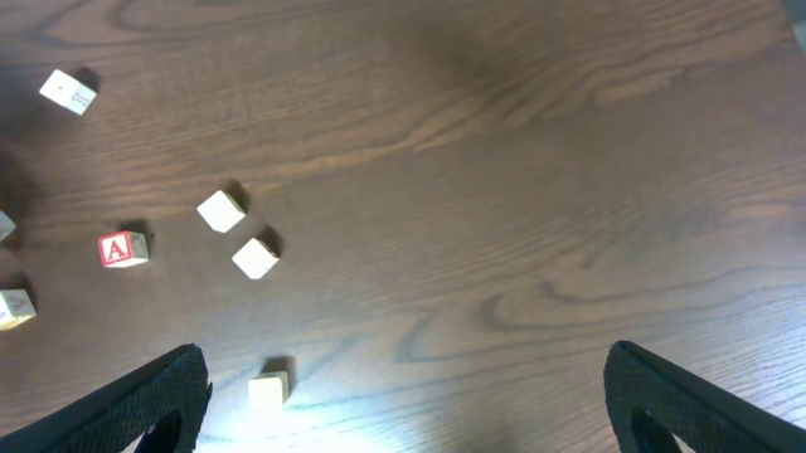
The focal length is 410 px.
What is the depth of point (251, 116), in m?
0.464
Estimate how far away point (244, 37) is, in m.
0.476
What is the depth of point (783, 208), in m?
0.472
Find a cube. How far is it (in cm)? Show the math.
Location: (121, 246)
Edge pixels: (120, 232), (127, 267)
Apparent size = √((127 - 120)² + (267 - 232)²) = 36 px
Actual size ≈ 3.8 cm
Distance = focal length · actual size / apparent size = 410 · 3.8 / 36 = 43.3 cm
